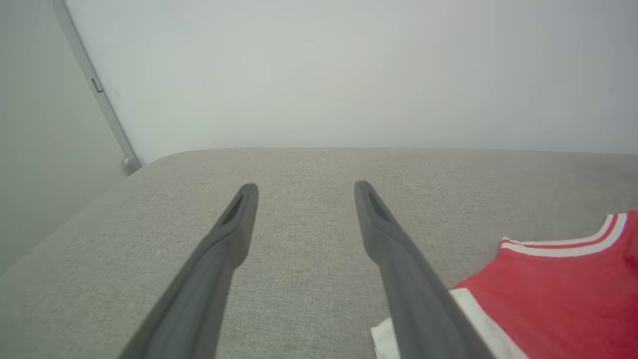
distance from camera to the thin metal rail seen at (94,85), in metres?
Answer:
0.592
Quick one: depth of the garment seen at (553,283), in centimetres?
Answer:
18.1
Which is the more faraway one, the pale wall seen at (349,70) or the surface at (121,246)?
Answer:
pale wall seen at (349,70)
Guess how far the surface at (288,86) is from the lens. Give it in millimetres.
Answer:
561
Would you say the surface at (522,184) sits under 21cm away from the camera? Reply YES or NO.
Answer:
NO
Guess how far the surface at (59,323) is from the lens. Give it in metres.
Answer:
0.182
